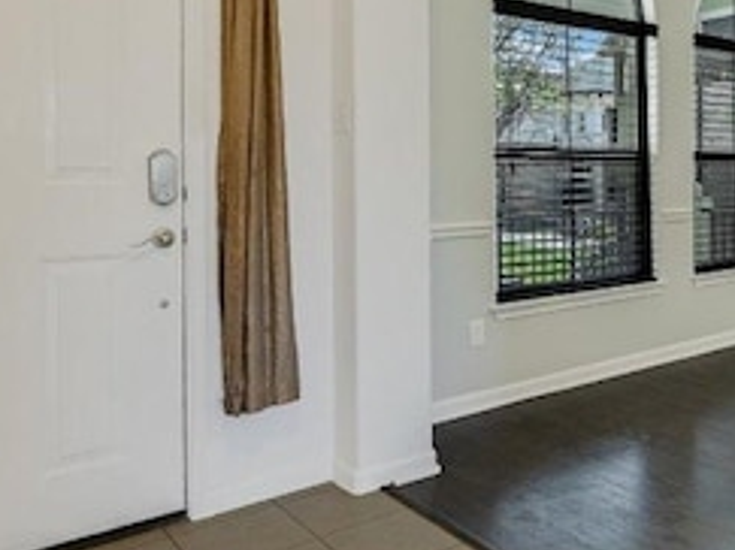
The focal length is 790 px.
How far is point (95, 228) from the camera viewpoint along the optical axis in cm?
272

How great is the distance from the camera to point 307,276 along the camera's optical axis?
304 cm

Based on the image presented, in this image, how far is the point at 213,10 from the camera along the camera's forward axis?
2762 millimetres

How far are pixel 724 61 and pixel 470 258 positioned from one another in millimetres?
2382

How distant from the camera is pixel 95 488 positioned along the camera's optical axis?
9.28ft

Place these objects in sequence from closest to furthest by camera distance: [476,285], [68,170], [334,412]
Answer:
[68,170]
[334,412]
[476,285]

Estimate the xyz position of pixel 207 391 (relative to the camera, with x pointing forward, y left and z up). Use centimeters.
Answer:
(292, 48, -37)

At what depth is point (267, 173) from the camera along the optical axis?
2.83 metres

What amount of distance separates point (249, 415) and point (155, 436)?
288 mm

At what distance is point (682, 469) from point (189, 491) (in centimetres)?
175

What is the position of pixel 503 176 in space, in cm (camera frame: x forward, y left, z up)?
(389, -69, 50)

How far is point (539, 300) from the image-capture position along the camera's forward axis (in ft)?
13.0

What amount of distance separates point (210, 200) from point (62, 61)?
59 cm

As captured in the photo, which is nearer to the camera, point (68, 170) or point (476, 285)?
point (68, 170)

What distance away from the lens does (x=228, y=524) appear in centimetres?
291

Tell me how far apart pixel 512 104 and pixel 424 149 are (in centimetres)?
109

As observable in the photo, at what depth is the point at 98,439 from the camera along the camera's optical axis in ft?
9.22

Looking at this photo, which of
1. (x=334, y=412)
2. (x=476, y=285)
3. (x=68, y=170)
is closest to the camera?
(x=68, y=170)

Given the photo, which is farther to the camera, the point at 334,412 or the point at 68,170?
the point at 334,412

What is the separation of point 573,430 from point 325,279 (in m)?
1.31

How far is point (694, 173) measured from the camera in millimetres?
4447

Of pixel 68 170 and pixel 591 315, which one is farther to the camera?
pixel 591 315

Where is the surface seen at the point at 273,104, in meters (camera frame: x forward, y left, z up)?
(2.82, 0.29, 0.60)
